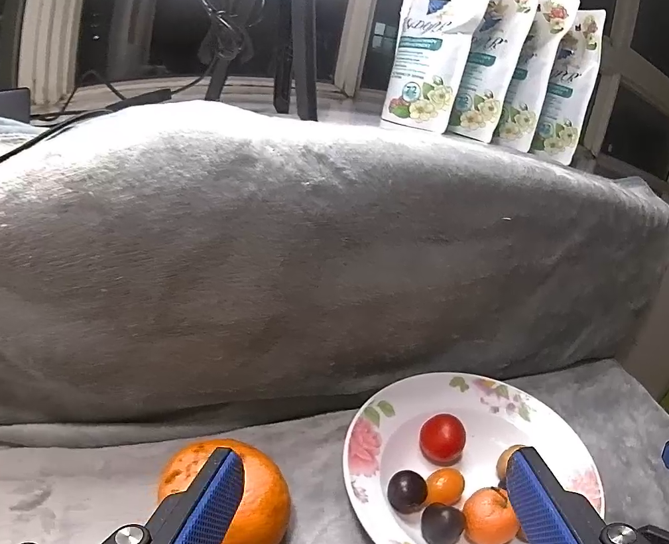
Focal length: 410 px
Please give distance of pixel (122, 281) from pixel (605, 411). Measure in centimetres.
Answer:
40.5
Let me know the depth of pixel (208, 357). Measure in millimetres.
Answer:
227
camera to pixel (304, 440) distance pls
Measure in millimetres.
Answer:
261
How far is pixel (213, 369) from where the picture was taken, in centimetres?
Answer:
23.2
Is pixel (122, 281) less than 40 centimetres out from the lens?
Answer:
Yes.
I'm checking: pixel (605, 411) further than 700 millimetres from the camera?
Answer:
No.
